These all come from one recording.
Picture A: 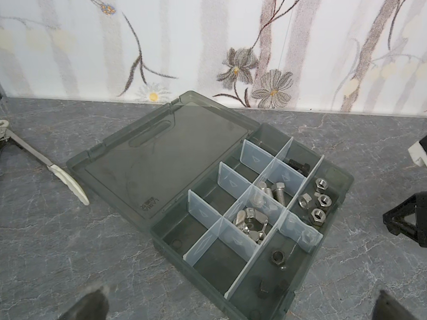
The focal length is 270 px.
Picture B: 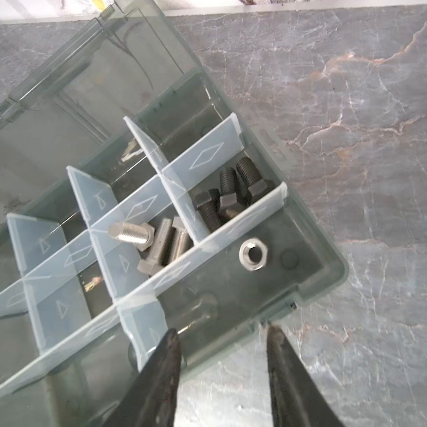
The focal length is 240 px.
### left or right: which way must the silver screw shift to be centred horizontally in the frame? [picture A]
Left.

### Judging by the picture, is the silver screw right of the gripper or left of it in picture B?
Left.

